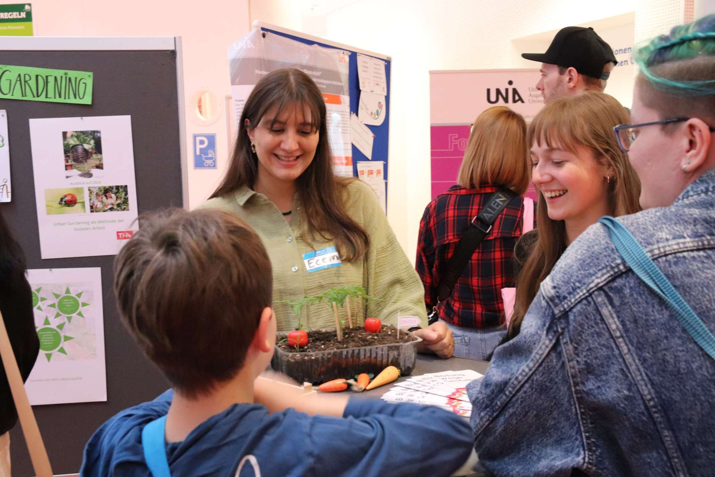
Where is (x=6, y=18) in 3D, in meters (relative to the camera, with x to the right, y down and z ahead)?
(-2.70, -1.70, 4.64)

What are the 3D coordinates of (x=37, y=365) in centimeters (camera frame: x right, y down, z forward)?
(-127, 50, 238)

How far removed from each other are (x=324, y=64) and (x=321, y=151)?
41.3 inches

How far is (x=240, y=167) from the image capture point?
2068 mm

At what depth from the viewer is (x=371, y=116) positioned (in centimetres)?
342

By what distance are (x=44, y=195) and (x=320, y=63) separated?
1.42m

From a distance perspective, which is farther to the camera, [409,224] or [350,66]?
[409,224]

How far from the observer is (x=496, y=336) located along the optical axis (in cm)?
259

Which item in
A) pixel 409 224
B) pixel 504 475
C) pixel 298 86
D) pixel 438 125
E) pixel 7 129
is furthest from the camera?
pixel 409 224

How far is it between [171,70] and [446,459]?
1968 millimetres

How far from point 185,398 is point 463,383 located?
680 millimetres

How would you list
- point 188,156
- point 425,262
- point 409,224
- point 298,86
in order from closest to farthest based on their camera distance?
point 298,86
point 425,262
point 188,156
point 409,224

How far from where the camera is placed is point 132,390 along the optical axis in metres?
2.46

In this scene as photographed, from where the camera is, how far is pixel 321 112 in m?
2.05

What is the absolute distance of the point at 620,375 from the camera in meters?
0.80

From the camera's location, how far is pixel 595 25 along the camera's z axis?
5363mm

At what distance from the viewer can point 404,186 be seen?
26.7 ft

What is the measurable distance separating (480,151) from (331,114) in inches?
34.4

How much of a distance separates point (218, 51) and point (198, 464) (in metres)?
4.62

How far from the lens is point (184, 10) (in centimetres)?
484

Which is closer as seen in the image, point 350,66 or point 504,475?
point 504,475

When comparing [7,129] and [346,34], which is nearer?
[7,129]

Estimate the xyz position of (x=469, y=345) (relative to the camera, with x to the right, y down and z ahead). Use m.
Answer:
(0.49, 0.46, 2.60)
